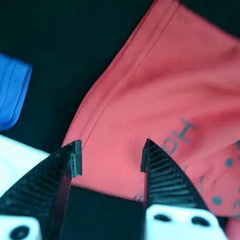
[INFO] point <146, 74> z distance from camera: 0.206 meters
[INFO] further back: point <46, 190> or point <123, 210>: point <123, 210>
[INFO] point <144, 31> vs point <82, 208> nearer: point <144, 31>
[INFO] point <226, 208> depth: 0.223 meters
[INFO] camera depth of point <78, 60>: 0.201 meters
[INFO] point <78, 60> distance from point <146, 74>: 0.062 meters
